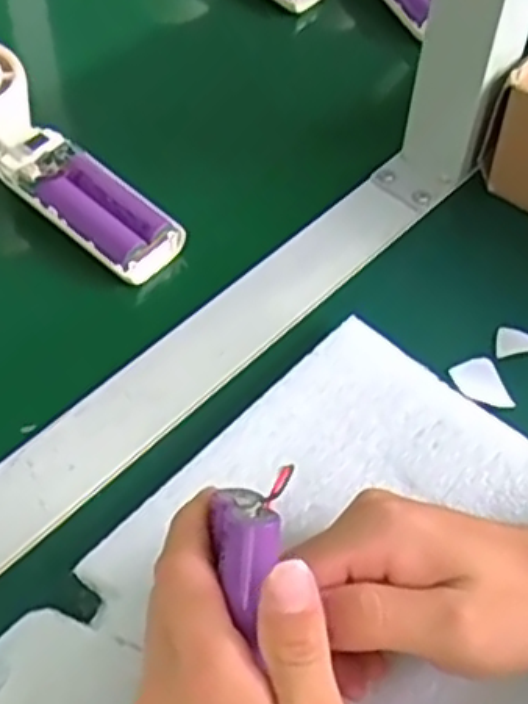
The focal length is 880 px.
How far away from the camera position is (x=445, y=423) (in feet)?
1.304

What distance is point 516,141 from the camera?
1.540 feet

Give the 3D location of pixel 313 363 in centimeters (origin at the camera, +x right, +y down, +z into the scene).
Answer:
(2.3, 0.6, 41.3)

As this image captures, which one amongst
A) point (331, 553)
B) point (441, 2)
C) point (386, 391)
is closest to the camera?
point (331, 553)

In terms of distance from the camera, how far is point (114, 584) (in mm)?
356

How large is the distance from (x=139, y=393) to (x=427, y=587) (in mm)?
182

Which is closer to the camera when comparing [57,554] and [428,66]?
[57,554]

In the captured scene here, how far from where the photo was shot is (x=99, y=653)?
33.5cm

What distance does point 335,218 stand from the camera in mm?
491

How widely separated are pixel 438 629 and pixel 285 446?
0.428ft

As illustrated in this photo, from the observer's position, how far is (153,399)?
16.26 inches

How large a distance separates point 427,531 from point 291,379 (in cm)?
13.6

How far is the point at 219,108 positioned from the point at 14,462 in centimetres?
41.5

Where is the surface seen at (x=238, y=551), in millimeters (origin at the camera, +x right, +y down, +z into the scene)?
(-8, 63, 278)

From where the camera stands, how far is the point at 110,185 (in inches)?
18.50

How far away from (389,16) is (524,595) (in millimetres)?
461

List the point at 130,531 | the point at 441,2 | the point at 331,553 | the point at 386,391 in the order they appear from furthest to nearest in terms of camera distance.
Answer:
the point at 441,2 > the point at 386,391 > the point at 130,531 > the point at 331,553

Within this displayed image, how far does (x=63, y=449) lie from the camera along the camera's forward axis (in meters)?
0.400

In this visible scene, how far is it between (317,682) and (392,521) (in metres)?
0.057

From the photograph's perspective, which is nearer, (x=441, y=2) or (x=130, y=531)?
(x=130, y=531)

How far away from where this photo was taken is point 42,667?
0.333 metres

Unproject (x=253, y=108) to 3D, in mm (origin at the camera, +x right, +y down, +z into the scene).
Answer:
(-8, -192, 705)

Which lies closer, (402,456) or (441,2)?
(402,456)
